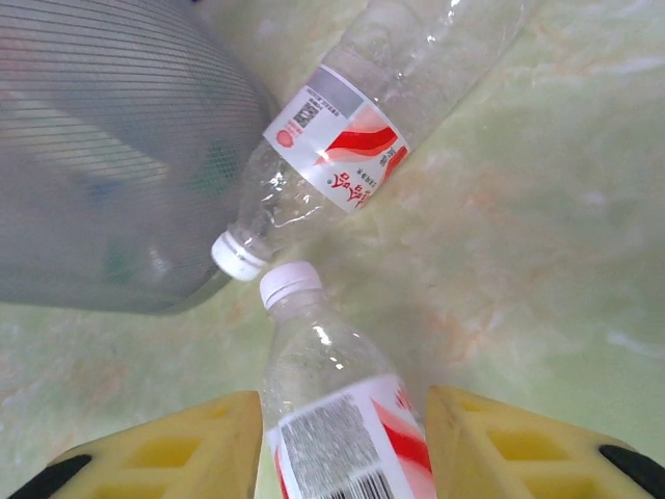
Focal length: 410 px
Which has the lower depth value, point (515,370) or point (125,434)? point (125,434)
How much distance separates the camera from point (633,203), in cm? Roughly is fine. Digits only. 18
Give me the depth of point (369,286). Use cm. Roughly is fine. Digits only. 23
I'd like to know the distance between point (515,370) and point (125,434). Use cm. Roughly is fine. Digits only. 16
